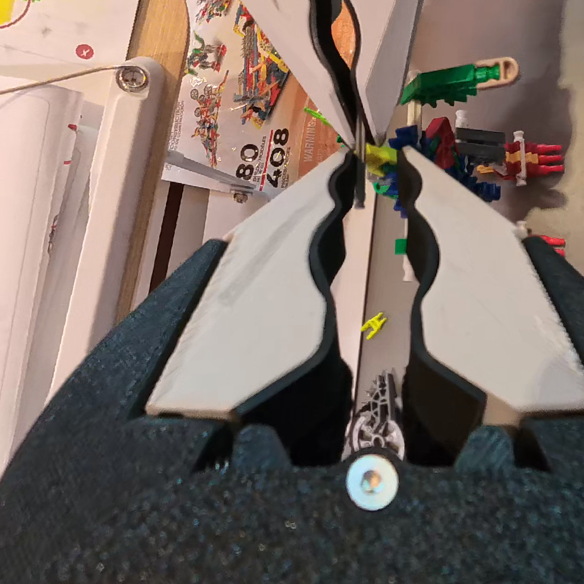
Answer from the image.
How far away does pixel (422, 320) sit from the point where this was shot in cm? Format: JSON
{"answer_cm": 7.6}
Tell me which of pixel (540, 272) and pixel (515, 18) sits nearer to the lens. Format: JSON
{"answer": "pixel (540, 272)"}
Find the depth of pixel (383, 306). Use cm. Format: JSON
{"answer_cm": 31.0}
